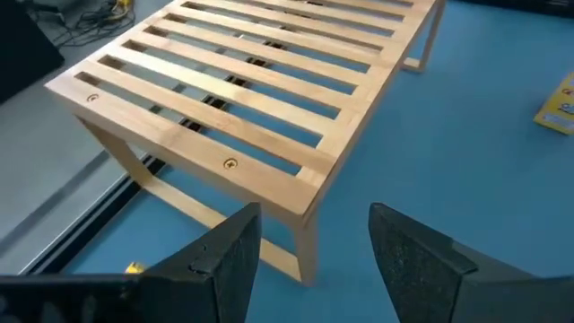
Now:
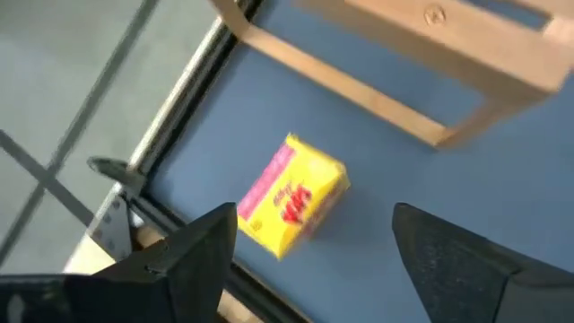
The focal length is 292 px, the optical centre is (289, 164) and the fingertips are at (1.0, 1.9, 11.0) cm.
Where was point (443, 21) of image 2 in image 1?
[235, 167]
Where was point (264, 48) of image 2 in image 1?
[161, 195]
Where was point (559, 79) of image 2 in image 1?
[305, 208]
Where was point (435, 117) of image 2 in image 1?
[287, 248]
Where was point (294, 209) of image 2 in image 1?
out of view
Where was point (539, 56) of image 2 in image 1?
[294, 192]
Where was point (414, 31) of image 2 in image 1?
[216, 174]
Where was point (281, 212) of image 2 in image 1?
out of view
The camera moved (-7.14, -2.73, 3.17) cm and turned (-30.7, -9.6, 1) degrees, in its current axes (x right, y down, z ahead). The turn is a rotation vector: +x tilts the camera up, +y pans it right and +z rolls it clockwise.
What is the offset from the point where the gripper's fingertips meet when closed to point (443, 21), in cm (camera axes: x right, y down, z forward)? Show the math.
Same point in image 1: (235, 167)
Lens distortion: small
Corrected for the turn = (235, 167) rotated by (30.7, 9.6, -1) degrees = (280, -3)
Shift in x = 280 - 443 = -163 px
Pixels from centre = 280 - 289 = -9 px
Depth = (focal length * move right - pixels from centre * move ahead) / shift = (292 * (-7.14) - (-9) * 3.17) / (-163) = (-2084.88 - (-28.53)) / (-163) = -2056.35 / (-163) = 12.6 cm
Right of the camera = (x - centre x) * depth / focal length = (443 - 289) * 12.6 / 292 = 6.6 cm
Down from the camera = (y - centre y) * depth / focal length = (21 - 164) * 12.6 / 292 = -6.2 cm
From the fingertips = (right, down, depth) - fingertips = (6.6, -6.2, 12.6) - (1.0, 1.9, 11.0) = (5.6, -8.1, 1.6) cm
Between the fingers? no
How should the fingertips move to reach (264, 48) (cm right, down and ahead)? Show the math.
Same point in image 1: (161, 195)
Lens distortion: small
Corrected for the turn = (161, 195) rotated by (30.7, 9.6, -1) degrees = (207, 35)
Shift in x = 207 - 264 = -57 px
Pixels from centre = 207 - 289 = -82 px
Depth = (focal length * move right - pixels from centre * move ahead) / shift = (292 * (-7.14) - (-82) * 3.17) / (-57) = (-2084.88 - (-259.94)) / (-57) = -1824.94 / (-57) = 32.0 cm
Right of the camera = (x - centre x) * depth / focal length = (264 - 289) * 32.0 / 292 = -2.7 cm
Down from the camera = (y - centre y) * depth / focal length = (48 - 164) * 32.0 / 292 = -12.7 cm
From the fingertips = (right, down, depth) - fingertips = (-2.7, -12.7, 32.0) - (1.0, 1.9, 11.0) = (-3.7, -14.6, 21.0) cm
Between the fingers? no
